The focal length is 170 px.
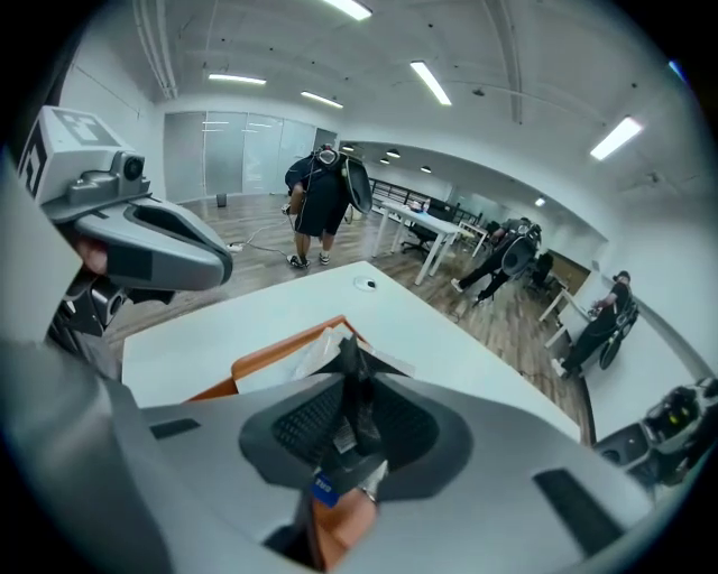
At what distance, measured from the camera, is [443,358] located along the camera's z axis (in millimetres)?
291

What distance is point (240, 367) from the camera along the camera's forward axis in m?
0.129

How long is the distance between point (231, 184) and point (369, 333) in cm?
544.3

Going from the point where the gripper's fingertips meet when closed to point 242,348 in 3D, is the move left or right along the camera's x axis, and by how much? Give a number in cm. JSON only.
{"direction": "left", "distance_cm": 17.0}

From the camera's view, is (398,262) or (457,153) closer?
(398,262)

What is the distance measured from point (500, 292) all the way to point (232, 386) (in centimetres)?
370.5

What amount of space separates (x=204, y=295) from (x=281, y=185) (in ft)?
15.303

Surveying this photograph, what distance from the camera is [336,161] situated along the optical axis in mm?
1131

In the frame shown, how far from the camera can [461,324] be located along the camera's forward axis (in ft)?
5.268

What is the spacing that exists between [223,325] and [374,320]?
0.271 m

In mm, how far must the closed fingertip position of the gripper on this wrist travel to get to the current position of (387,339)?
204

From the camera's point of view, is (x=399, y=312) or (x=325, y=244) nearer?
(x=399, y=312)

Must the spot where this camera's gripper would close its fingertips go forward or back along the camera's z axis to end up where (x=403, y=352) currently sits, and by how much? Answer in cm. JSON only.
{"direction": "forward", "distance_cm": 17.7}

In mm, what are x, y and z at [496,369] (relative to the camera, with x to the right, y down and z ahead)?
(289, 169, 287)

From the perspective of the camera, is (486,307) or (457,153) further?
(457,153)

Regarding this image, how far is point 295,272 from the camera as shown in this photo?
1.650 meters

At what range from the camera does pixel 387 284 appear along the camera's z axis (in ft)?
1.465

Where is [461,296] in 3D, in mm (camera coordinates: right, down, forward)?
(1337, 75, 2074)

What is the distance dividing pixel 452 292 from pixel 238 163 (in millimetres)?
5656

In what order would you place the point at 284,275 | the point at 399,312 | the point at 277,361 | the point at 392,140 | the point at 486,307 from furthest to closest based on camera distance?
the point at 392,140
the point at 486,307
the point at 284,275
the point at 399,312
the point at 277,361

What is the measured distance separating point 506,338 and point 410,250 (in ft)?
6.574

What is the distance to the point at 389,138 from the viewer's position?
3.707 m

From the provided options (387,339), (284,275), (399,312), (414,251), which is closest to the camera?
(387,339)

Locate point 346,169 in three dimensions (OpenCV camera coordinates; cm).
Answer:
(-12.4, -96.5, 117.5)

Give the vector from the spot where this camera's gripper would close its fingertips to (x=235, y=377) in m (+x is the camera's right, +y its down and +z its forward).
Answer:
(-0.110, 0.027, 0.019)

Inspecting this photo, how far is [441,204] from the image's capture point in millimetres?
2664

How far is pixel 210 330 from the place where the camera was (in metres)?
0.215
